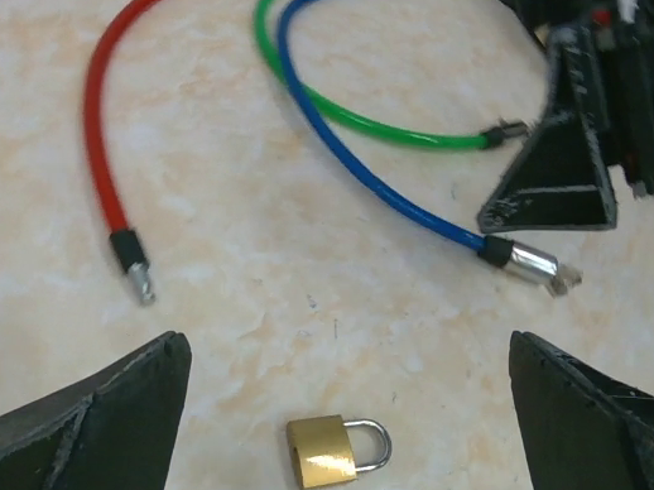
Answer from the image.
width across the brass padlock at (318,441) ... 3.5 cm
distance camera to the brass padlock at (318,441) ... 29.3 cm
